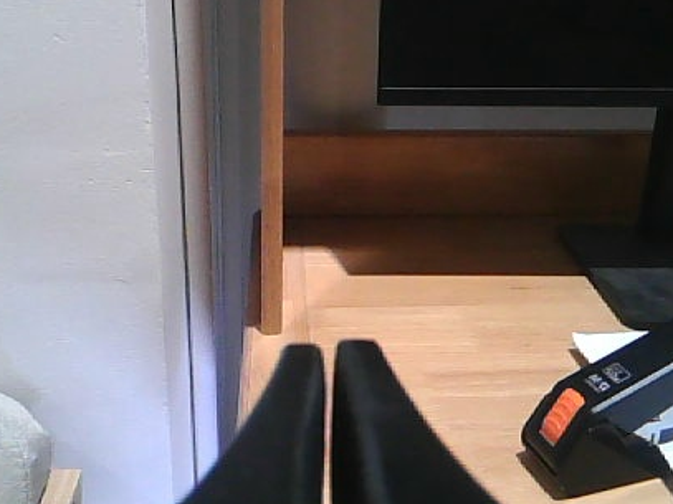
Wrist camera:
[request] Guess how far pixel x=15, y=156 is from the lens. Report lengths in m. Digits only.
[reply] 0.509
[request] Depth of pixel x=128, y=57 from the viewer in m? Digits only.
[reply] 0.487
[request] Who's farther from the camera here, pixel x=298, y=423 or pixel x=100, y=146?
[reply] pixel x=100, y=146
